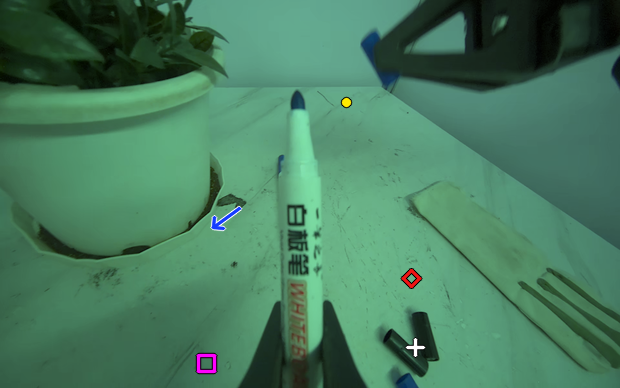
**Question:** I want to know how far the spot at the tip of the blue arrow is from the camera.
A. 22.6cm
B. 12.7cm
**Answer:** A

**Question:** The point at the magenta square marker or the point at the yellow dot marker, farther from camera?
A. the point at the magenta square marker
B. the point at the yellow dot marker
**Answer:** B

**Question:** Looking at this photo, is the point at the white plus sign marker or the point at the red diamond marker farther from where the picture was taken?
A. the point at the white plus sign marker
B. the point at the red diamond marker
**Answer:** B

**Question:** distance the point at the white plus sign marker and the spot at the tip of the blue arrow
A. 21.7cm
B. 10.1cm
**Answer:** A

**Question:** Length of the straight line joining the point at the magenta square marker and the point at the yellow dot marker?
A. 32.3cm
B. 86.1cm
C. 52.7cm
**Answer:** C

